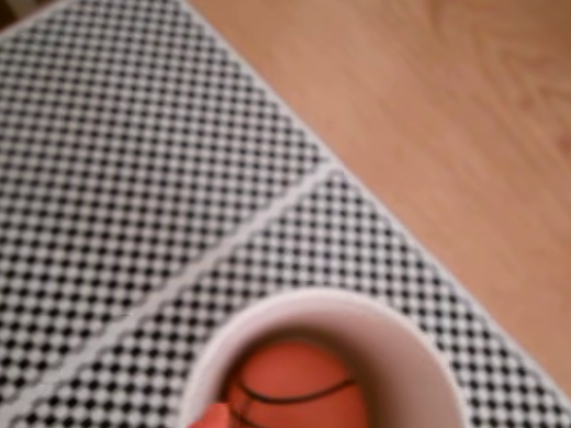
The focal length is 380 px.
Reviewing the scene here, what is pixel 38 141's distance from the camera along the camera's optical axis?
0.228 metres

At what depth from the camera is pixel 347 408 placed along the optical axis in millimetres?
193

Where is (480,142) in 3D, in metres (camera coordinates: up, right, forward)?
(0.048, 0.131, 0.265)

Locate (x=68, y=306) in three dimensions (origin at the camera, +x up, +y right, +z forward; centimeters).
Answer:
(-5.1, -11.9, 20.4)

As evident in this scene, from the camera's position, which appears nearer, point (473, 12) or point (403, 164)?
point (403, 164)

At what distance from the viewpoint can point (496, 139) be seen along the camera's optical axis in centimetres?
26.7

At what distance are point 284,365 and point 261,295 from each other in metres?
0.041

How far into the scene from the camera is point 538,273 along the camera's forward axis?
0.794ft

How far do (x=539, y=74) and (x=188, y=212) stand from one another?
0.269m

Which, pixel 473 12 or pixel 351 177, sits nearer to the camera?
pixel 351 177

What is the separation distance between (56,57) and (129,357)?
0.633 feet

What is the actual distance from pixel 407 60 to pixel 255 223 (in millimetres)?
160

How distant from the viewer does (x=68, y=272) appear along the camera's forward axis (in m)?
0.209

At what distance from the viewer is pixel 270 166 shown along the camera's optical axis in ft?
0.795

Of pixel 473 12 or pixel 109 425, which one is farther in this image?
pixel 473 12

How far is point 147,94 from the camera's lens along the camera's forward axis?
0.245 meters

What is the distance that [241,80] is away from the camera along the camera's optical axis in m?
0.257

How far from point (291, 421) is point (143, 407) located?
3.07 inches

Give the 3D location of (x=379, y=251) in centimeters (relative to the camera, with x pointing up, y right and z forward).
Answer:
(-2.3, 5.7, 23.4)

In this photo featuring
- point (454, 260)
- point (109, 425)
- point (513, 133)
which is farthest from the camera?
point (513, 133)

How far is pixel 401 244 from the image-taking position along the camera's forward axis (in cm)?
23.7

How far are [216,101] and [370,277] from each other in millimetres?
148

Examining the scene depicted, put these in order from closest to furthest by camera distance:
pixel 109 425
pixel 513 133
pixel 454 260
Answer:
pixel 109 425 → pixel 454 260 → pixel 513 133
